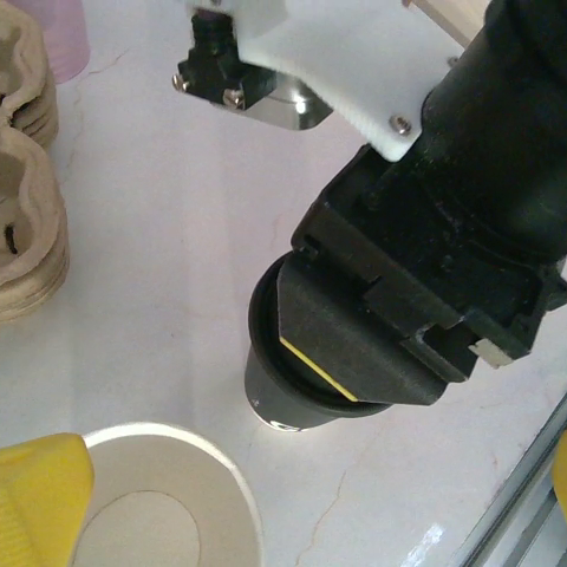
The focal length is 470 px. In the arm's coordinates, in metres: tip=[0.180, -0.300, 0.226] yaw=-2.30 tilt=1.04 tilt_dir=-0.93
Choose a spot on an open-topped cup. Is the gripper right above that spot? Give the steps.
Open-topped cup: pixel (171, 496)
Where the gripper would land: (243, 507)
Error right in the picture ≈ -0.022 m
Error up in the picture ≈ 0.014 m
Picture right, in the arm's axes = (cos(yaw), sin(yaw)) = (cos(-2.30), sin(-2.30)) = (-0.666, -0.746)
Picture up, in the arm's axes = (-sin(yaw), cos(yaw)) = (0.746, -0.666)
Move = error right × picture right + error up × picture up = -0.022 × (-0.666, -0.746) + 0.014 × (0.746, -0.666) = (0.025, 0.007) m
Goal = tip + move = (0.180, -0.300) + (0.025, 0.007) = (0.205, -0.293) m
Distance to move = √(0.025² + 0.007²) = 0.026 m
Lined up (within 0.02 m)? 0.026 ≥ 0.02, so no
